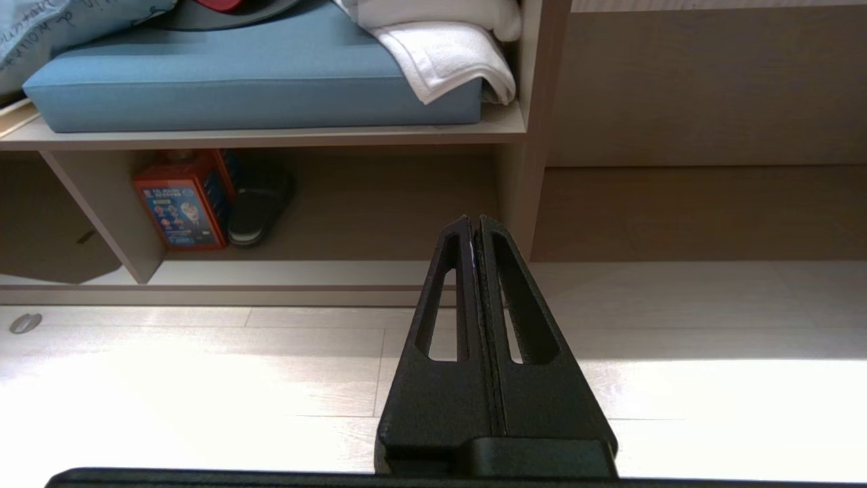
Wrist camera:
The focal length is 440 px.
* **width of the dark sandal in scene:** 10.9 cm
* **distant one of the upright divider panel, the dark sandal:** the dark sandal
